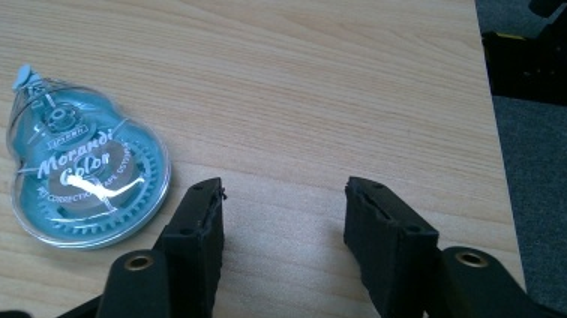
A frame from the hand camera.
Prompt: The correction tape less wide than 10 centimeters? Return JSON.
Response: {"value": true}

